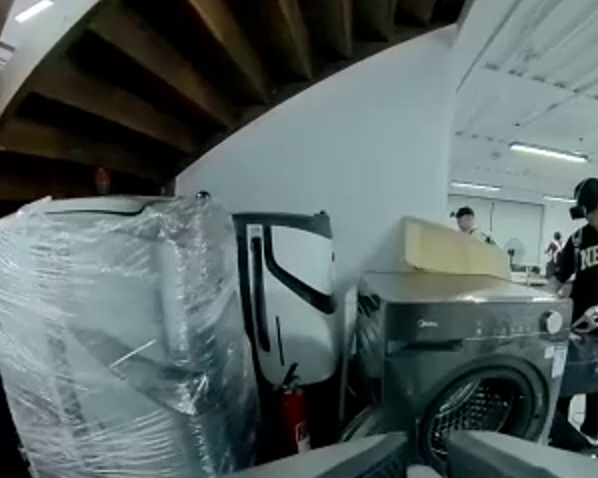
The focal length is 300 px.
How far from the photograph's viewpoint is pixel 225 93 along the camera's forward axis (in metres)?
1.737

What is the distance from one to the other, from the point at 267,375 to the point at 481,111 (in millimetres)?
3521

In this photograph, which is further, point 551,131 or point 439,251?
point 551,131

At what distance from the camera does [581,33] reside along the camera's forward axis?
4.353 feet

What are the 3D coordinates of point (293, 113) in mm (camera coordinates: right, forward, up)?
(-65, 1887, 759)

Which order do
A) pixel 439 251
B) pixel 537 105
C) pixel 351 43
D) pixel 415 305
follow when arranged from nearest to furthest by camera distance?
1. pixel 415 305
2. pixel 439 251
3. pixel 351 43
4. pixel 537 105

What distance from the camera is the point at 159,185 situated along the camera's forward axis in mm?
2023

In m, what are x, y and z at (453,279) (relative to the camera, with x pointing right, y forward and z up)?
(0.543, 0.985, -0.137)

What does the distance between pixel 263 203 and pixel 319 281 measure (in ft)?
2.289

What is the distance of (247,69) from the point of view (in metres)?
1.498

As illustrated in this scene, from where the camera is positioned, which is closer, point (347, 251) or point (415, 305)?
point (415, 305)

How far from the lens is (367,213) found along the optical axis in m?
1.831

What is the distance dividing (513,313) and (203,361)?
2.562 ft

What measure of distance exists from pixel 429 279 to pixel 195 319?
73.8cm

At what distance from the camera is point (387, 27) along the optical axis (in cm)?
160.0

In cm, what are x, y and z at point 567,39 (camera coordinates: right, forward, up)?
(172.2, 145.4, 159.8)

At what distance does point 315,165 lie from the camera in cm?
187.3

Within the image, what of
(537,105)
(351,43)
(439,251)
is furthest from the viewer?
(537,105)

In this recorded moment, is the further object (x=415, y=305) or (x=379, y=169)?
(x=379, y=169)

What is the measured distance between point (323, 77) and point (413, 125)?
2.039 ft

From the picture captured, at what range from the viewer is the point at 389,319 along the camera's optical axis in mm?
632

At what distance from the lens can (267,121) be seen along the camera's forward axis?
1915 millimetres

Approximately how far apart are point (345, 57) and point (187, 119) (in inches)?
37.61
